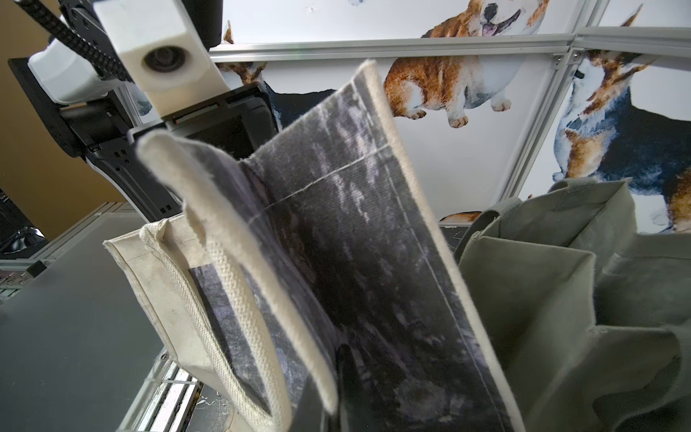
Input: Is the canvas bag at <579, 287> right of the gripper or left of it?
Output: right
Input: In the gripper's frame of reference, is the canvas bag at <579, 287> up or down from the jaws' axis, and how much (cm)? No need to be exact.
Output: down by 5
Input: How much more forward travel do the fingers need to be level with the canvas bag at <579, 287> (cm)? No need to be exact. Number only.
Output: 10
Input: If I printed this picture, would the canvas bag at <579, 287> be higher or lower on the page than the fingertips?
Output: higher
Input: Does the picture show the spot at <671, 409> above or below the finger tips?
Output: below
